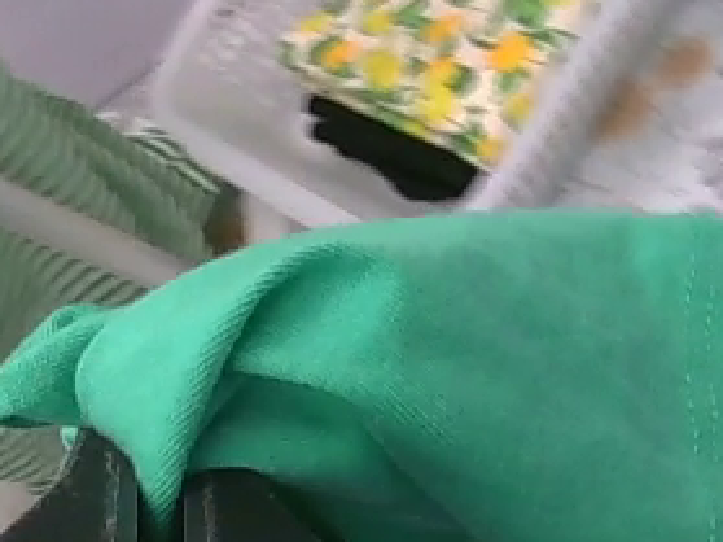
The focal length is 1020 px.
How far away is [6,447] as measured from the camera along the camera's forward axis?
569 millimetres

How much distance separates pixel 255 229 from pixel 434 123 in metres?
0.159

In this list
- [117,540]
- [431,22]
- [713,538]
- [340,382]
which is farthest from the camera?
[431,22]

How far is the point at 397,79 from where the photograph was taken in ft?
1.884

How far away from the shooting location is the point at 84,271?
553 mm

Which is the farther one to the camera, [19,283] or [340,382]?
[19,283]

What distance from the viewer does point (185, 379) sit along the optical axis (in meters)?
0.107

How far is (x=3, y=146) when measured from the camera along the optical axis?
0.465 m

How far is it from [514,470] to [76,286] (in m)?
0.471

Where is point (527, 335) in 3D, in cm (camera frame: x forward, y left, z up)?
(13.7, -2.1, -0.8)

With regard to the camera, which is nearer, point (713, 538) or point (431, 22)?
point (713, 538)

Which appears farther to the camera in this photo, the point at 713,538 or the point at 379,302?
the point at 713,538

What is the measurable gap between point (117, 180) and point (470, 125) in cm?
18.8

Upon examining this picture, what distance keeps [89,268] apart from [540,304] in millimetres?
447

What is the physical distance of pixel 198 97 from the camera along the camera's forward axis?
63.9 cm

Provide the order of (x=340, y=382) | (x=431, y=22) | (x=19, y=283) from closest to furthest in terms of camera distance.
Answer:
(x=340, y=382) < (x=19, y=283) < (x=431, y=22)

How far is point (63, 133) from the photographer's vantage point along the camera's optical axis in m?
0.507

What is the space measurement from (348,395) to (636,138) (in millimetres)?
487

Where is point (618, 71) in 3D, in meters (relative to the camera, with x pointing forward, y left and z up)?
(0.551, -0.128, 0.101)

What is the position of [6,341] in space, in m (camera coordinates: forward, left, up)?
(0.567, 0.205, -0.041)

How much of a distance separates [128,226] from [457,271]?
17.09 inches

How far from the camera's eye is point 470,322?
0.424 feet

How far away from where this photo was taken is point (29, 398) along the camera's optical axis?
0.127m
